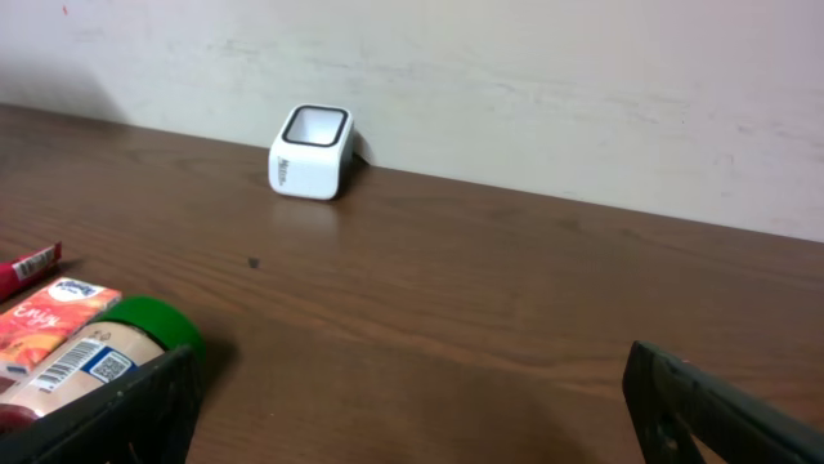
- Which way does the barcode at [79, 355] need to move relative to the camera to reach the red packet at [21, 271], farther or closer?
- Farther
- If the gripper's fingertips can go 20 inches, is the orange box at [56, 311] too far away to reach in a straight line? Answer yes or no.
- No
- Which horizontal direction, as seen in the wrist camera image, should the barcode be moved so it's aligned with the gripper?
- Right
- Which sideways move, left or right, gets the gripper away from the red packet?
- Right
